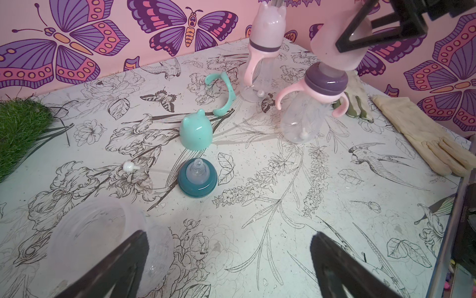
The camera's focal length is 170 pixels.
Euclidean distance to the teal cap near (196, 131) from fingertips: 234 mm
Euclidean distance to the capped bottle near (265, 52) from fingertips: 337 mm
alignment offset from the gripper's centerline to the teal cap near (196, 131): 62 mm left; 29 mm down
